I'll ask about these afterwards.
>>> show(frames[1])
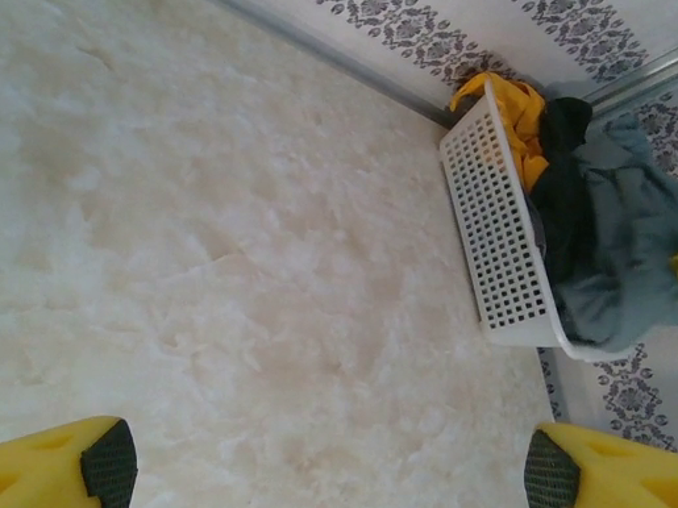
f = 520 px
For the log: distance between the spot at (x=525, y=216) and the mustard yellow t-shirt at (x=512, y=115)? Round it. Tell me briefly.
About 19 cm.
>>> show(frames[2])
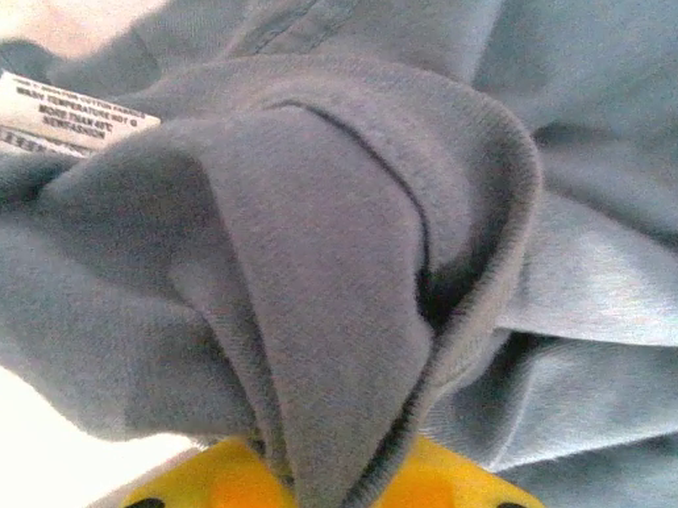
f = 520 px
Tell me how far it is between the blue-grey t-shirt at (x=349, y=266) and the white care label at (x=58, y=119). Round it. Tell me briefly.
Around 8 cm, point to point.
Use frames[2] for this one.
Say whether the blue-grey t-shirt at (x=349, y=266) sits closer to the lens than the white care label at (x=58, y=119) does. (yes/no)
Yes
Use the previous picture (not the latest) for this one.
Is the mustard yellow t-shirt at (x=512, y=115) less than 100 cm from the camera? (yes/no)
Yes
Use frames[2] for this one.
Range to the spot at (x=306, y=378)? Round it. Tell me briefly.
Its depth is about 6 cm.
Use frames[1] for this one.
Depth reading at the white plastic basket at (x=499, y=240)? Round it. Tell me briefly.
It's roughly 60 cm from the lens.
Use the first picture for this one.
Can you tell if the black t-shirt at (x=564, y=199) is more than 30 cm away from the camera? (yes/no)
Yes
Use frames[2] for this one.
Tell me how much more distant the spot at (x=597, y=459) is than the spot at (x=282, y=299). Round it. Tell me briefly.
Depth difference is 8 cm.
